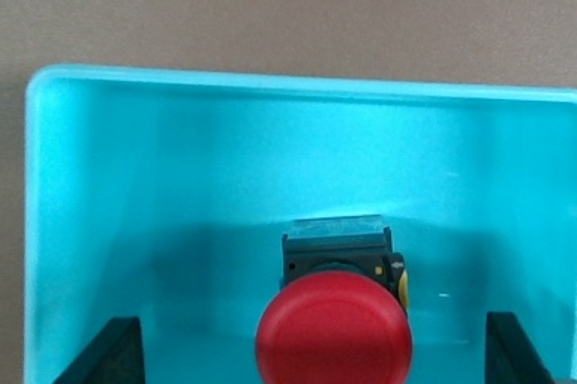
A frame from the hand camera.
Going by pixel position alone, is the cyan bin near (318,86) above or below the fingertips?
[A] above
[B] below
[A]
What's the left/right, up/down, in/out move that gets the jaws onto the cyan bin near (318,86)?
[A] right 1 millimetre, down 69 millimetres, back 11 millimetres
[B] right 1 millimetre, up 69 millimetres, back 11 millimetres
[B]
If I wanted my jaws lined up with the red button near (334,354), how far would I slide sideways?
Right 6 millimetres.
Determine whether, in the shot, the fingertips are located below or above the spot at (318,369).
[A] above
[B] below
[A]
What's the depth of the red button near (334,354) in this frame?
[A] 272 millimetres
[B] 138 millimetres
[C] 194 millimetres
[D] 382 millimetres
[B]
